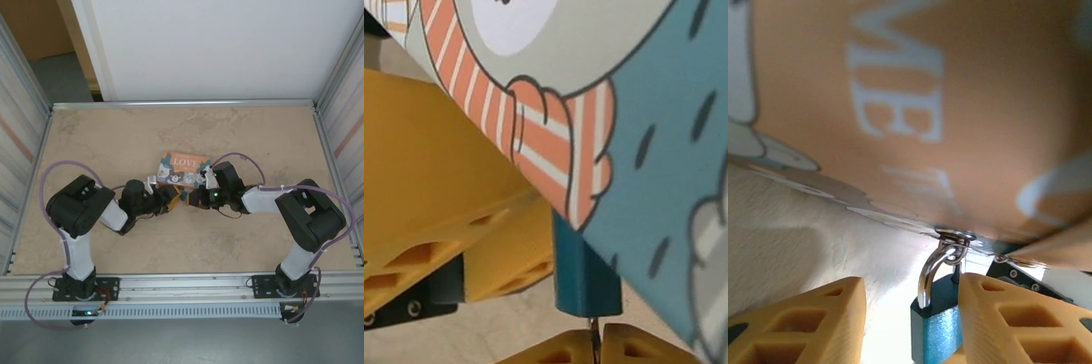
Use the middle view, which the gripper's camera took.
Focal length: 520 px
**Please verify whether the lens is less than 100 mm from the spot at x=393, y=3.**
Yes.

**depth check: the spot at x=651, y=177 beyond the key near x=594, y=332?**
No.

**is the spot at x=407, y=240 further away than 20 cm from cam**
No.

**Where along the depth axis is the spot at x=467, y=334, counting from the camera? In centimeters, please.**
24.1 cm.

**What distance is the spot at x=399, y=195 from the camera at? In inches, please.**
3.4 in.

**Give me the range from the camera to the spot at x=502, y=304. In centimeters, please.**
21.1 cm.

